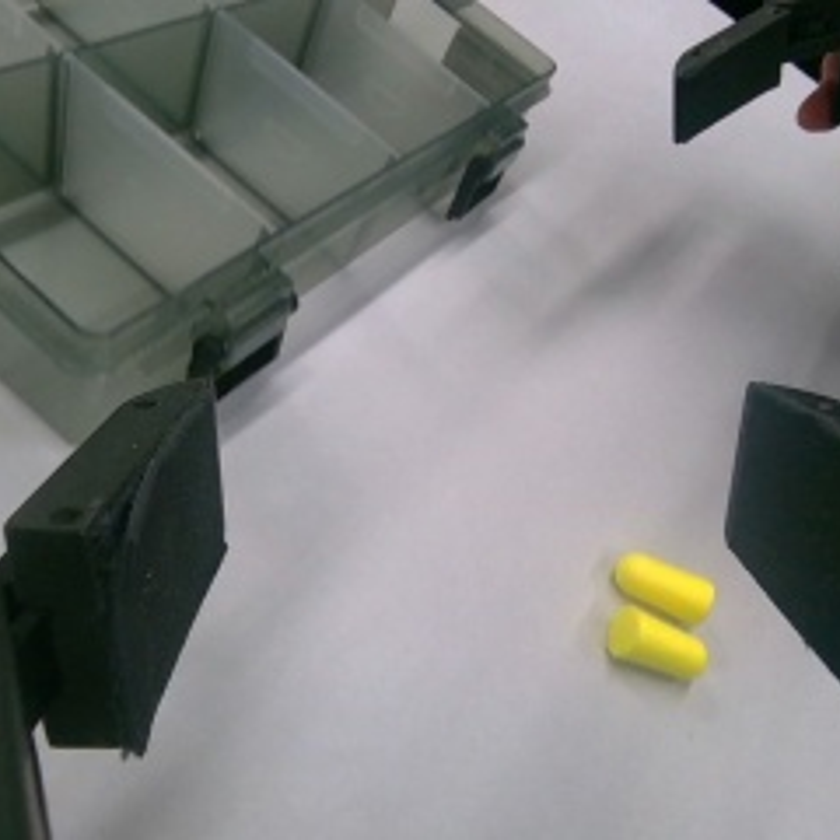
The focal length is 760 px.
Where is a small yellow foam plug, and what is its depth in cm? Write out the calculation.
Location: (673, 589)
Opposite edges: (618, 563), (709, 609)
Size in the image = √((709 - 618)² + (609 - 563)²) = 102 px
Physical size ≈ 2.5 cm
Depth = focal length × physical size / size in the image = 760 × 2.5 / 102 = 18.6 cm
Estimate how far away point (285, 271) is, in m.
0.168
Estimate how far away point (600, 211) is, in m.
0.293
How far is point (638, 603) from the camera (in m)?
0.199
